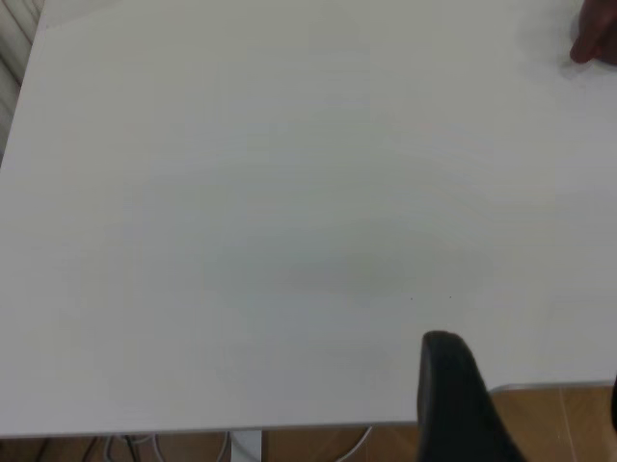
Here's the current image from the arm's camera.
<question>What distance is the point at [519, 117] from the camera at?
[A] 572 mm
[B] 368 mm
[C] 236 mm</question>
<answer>[A]</answer>
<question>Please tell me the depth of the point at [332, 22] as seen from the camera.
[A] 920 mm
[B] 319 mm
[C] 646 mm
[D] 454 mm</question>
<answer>[C]</answer>
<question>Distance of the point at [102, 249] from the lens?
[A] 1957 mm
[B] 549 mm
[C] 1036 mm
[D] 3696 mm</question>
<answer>[B]</answer>
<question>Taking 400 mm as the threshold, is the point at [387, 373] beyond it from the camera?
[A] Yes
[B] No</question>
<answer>[A]</answer>
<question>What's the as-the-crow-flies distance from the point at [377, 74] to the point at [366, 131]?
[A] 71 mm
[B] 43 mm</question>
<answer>[A]</answer>
